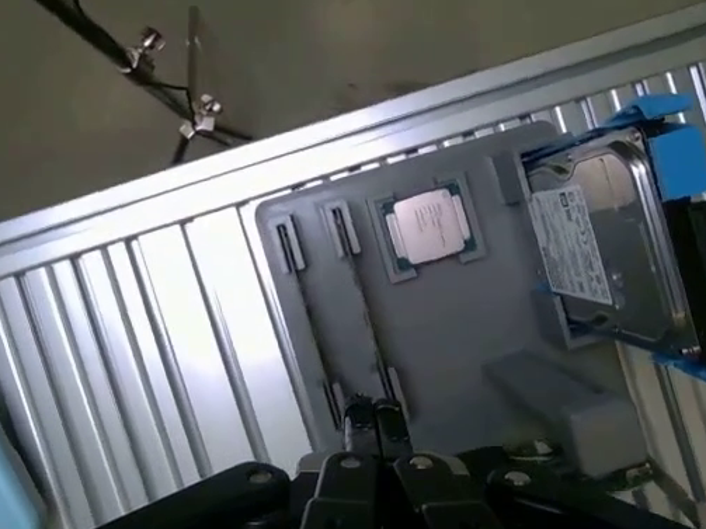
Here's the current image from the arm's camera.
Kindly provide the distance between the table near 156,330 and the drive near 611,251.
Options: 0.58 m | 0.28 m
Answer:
0.28 m
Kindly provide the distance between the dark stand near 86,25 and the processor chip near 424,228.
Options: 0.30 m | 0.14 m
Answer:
0.30 m
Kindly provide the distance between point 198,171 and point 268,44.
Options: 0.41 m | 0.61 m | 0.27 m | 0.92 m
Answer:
0.92 m
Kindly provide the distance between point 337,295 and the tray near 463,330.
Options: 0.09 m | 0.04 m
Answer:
0.09 m
